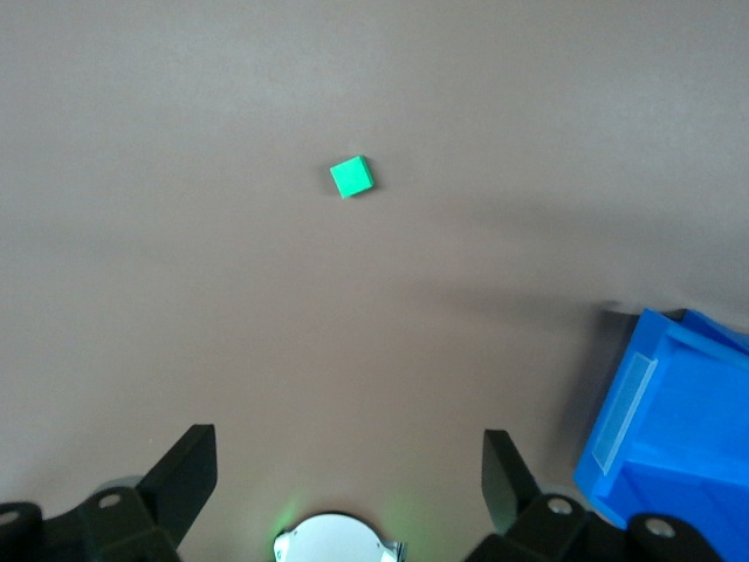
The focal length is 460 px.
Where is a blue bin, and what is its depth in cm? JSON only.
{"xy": [667, 450], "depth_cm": 58.5}
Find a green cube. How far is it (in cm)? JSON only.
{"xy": [352, 176], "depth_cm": 48.2}
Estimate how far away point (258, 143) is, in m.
0.510
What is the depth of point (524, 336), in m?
0.554
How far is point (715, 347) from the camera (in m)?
0.431
